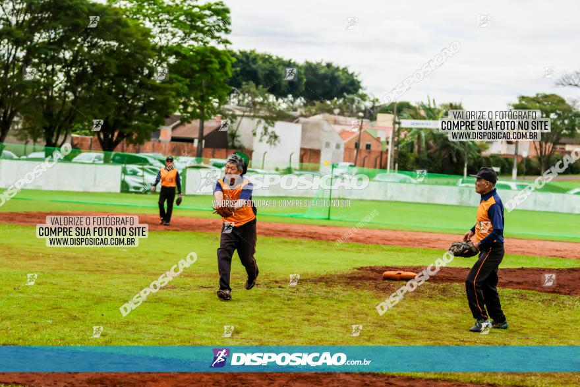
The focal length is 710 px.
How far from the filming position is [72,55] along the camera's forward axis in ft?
135

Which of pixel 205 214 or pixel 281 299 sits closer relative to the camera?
pixel 281 299

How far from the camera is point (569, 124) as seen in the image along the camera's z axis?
67.7 metres

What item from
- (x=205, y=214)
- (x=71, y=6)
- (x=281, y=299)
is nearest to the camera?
(x=281, y=299)

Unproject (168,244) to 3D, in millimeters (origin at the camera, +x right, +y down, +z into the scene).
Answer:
(-2902, 1211, 16953)

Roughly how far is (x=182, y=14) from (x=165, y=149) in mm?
20186

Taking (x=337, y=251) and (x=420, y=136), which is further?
(x=420, y=136)

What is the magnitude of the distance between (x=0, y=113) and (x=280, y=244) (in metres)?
28.6

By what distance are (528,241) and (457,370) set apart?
1907 cm

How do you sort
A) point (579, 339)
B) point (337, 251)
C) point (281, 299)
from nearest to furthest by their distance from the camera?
point (579, 339)
point (281, 299)
point (337, 251)

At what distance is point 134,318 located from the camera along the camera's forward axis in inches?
325

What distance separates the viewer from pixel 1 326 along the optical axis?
748 centimetres

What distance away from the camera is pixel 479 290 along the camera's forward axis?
28.7 ft

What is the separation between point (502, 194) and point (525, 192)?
4.58 ft

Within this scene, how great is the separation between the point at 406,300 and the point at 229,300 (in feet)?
8.90

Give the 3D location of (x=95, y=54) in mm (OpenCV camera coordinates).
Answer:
(-11425, -8186, 41812)

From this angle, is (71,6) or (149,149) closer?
(71,6)

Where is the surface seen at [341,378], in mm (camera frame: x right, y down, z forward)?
(463, 1651, 6355)

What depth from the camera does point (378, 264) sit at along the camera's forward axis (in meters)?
15.6

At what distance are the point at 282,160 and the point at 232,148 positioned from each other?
545 centimetres

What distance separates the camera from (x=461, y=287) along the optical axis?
12062 mm

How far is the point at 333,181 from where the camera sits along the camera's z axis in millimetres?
32500

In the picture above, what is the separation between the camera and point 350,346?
24.3 ft
